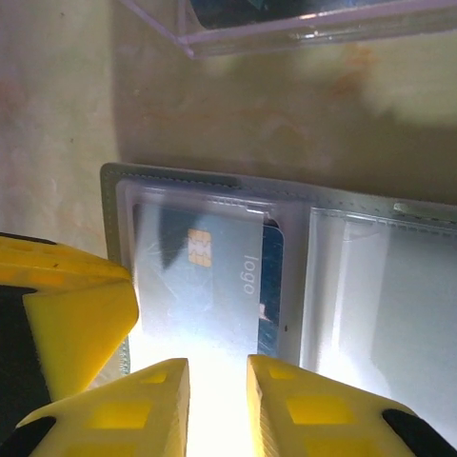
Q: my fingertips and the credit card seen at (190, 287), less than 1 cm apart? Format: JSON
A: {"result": false}
